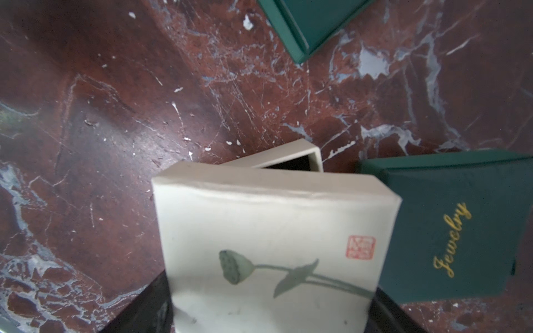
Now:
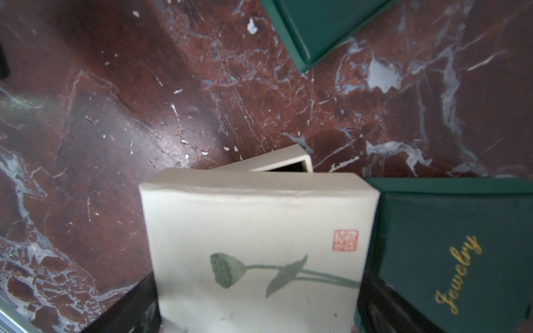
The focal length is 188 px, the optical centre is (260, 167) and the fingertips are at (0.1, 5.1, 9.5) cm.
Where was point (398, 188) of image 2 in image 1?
[393, 165]
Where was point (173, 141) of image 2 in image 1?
[176, 139]
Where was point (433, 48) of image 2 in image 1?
[416, 35]
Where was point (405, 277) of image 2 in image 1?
[406, 247]
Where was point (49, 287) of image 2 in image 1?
[53, 300]
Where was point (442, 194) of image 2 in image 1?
[434, 167]
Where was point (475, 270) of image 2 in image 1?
[467, 234]
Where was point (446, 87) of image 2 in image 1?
[429, 71]
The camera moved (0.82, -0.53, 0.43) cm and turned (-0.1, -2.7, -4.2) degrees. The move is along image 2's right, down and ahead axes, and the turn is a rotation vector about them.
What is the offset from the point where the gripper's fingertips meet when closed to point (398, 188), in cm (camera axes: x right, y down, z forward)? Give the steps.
Same point in image 1: (393, 165)
Lens distortion: small, but non-square pixels can throw off triangulation
Estimated depth ≈ 9.2 cm
Right of the camera = (x − centre x) × depth / focal length = (398 − 260) × 9.2 / 188 = 6.8 cm
Down from the camera = (y − centre y) × depth / focal length = (188 − 167) × 9.2 / 188 = 1.0 cm
Offset = (right, down, depth) − fingertips = (6.8, 1.0, 9.2) − (0.1, 5.1, 9.5) = (6.7, -4.1, -0.3) cm
Would closing now pinch that exact spot? no
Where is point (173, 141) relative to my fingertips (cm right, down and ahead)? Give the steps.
Same point in image 1: (176, 139)
Lens distortion: small
Without the rotation = (176, 139) rotated by (0.1, 2.7, 4.2) degrees = (189, 134)
Parallax in x = 189 − 173 = 16 px
Pixels from centre = 189 − 260 = -71 px
Depth = (focal length × move right − pixels from centre × move ahead) / parallax = (188 × 0.82 − (-71) × 0.43) / 16 = (154.16 − (-30.53)) / 16 = 184.69 / 16 = 11.5 cm
Right of the camera = (x − centre x) × depth / focal length = (173 − 260) × 11.5 / 188 = -5.3 cm
Down from the camera = (y − centre y) × depth / focal length = (141 − 167) × 11.5 / 188 = -1.6 cm
Offset = (right, down, depth) − fingertips = (-5.3, -1.6, 11.5) − (0.1, 5.1, 9.5) = (-5.4, -6.7, 2.0) cm
Would closing now pinch that exact spot? no
